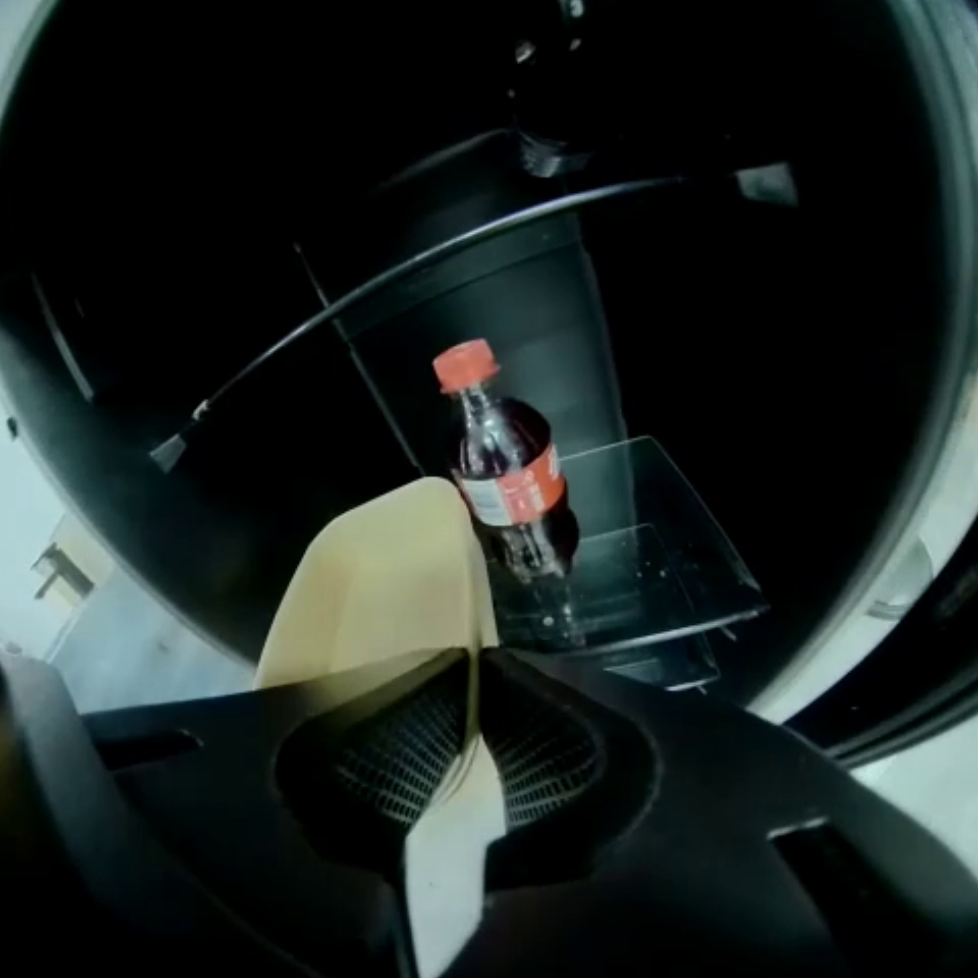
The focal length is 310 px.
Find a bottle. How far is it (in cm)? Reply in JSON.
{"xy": [506, 471], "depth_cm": 16.0}
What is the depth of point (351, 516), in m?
0.196
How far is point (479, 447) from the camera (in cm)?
16.0
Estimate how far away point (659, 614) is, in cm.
17.8
